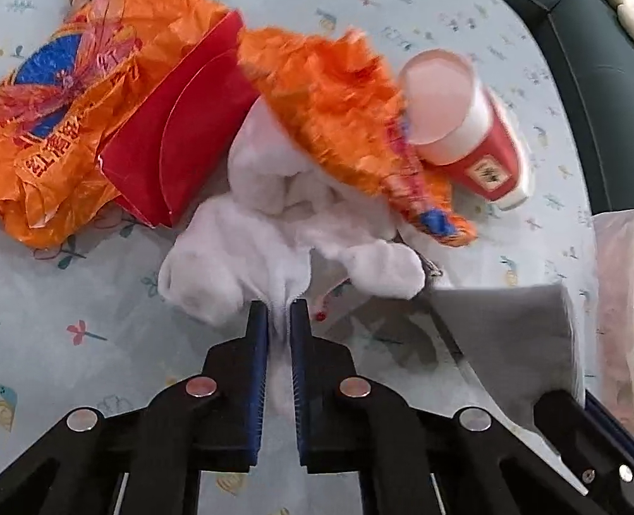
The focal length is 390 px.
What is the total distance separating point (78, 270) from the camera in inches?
5.47

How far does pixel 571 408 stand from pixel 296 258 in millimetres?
116

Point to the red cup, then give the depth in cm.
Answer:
(473,134), 16.1 cm

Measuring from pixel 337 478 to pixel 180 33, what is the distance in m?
0.205

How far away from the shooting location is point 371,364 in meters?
0.176

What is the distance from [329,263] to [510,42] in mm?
332

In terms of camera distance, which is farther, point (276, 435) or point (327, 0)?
point (327, 0)

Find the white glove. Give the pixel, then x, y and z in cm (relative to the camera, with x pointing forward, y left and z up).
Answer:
(277, 229), at (12.7, 1.3, 0.9)

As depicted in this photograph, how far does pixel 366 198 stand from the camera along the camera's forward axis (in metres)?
0.124

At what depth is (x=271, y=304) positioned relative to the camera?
0.409ft

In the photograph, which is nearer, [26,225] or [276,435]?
[26,225]

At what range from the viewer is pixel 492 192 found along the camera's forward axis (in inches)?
7.64

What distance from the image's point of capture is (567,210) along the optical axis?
26.5cm

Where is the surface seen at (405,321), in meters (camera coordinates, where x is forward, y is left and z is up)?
(0.187, -0.044, -0.032)

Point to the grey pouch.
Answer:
[511,344]

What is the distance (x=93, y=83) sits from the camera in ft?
0.468

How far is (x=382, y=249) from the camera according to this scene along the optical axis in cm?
11.2

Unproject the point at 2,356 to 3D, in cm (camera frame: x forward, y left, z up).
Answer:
(11.7, 12.5, -4.6)

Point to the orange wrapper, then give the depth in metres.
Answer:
(74, 115), 0.131 metres

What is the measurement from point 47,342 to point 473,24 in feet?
1.247

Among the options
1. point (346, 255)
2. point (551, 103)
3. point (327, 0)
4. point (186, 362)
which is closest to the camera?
point (346, 255)
